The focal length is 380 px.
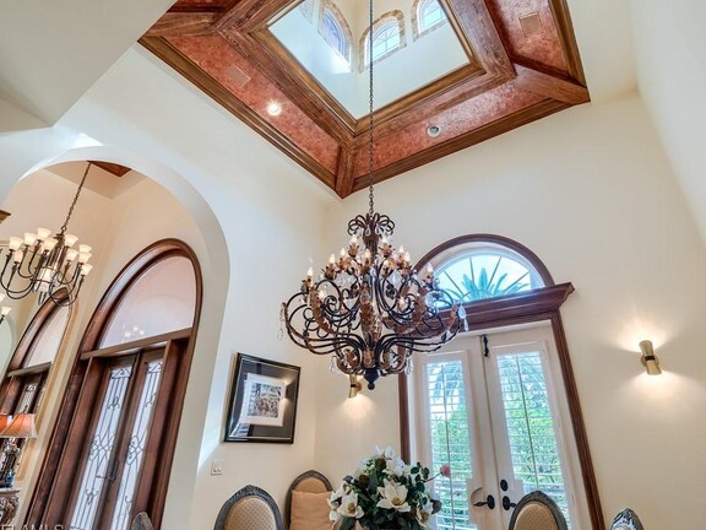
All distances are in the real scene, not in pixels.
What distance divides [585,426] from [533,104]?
3.11m

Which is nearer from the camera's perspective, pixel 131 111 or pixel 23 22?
pixel 23 22

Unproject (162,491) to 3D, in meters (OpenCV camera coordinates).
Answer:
(-1.69, 2.00, 3.52)

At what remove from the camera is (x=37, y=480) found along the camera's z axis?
4389mm

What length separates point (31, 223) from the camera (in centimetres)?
532

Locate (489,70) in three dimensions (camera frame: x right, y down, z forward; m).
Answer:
(1.35, -1.91, 3.69)

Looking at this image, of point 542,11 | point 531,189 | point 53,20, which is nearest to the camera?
point 53,20

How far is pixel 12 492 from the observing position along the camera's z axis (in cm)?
428

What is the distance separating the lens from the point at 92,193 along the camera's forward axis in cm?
582

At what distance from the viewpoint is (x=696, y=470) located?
98.9 inches

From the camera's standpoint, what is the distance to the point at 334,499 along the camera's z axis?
2.05 m

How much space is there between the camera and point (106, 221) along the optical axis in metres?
6.00

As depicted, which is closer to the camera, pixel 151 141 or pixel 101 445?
pixel 151 141

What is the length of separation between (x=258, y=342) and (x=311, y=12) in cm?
357

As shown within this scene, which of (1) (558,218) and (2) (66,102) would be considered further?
(1) (558,218)

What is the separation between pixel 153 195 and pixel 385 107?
11.3 feet

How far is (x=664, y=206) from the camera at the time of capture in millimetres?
3057

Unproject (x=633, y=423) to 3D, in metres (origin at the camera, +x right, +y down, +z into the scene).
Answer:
(2.05, 1.16, 2.78)

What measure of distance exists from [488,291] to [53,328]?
6473 millimetres

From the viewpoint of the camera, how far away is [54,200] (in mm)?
5487

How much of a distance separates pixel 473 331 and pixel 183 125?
3441 millimetres

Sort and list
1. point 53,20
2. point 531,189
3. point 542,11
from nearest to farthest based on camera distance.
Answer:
point 53,20
point 542,11
point 531,189

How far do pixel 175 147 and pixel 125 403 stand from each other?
2.93 m
